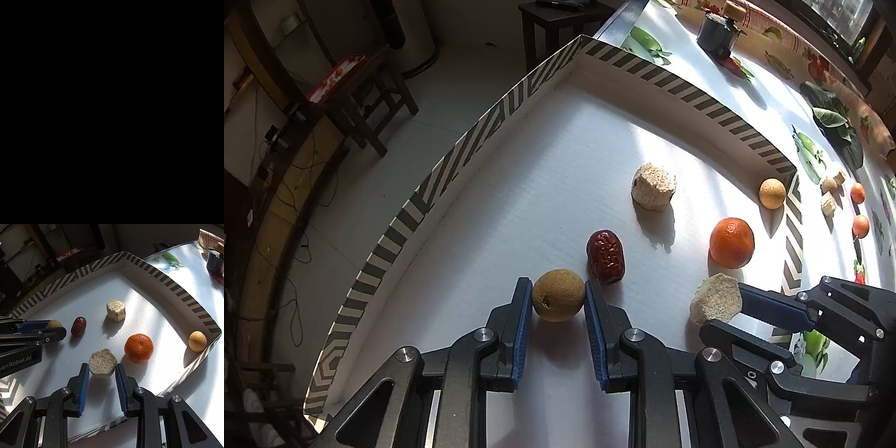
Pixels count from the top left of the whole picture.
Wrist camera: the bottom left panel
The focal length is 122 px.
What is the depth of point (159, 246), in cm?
78.9
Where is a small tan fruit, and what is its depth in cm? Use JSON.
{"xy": [197, 341], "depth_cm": 11.2}
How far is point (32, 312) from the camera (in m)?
0.210
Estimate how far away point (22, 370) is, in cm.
17.2
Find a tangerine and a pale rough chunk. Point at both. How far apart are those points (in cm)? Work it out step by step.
Tangerine: at (138, 348), depth ≈ 12.1 cm
Pale rough chunk: at (103, 363), depth ≈ 11.9 cm
Gap across the image ≈ 4.0 cm
Depth gap = 12.1 − 11.9 = 0.2 cm
Total distance = √(gap across the image² + depth gap²) = √(4.0² + 0.2²) = 4.0 cm
